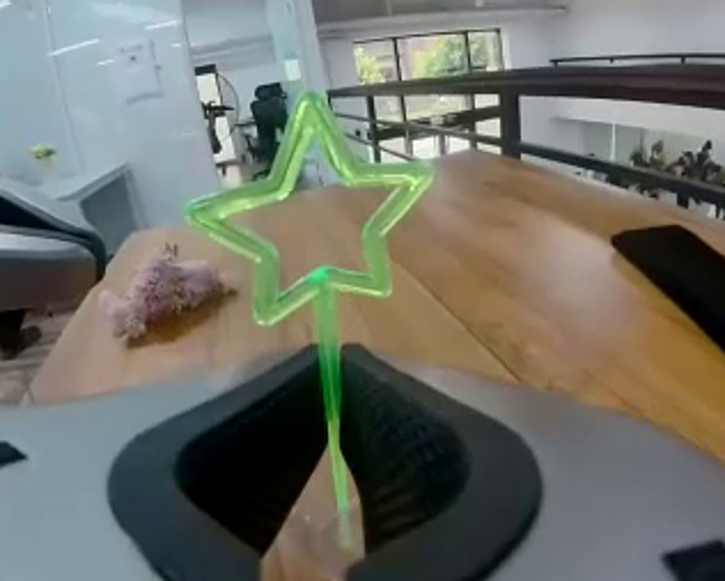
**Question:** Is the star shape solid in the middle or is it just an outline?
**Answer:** It is just an outline with an open middle.

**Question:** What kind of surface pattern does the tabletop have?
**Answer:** The tabletop has a wood grain pattern.

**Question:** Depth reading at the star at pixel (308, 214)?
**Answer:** ~28.3 in

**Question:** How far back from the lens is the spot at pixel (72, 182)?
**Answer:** ~72.0 in

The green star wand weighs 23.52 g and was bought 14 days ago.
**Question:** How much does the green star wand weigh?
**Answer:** The green star wand weighs 23.52 g.

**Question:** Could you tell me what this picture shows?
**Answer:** A green see-through star on a stick stands at the gripper's jaws, with a wooden table, a small bunch of pinkish flowers and a black object behind it, in a bright indoor space with a dark railing and windows.

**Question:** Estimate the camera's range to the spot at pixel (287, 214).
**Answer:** ~28.9 in

